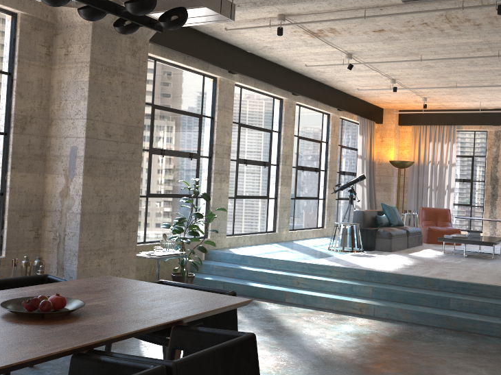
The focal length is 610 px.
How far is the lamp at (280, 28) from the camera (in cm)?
769.7
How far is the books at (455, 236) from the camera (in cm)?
1075.7
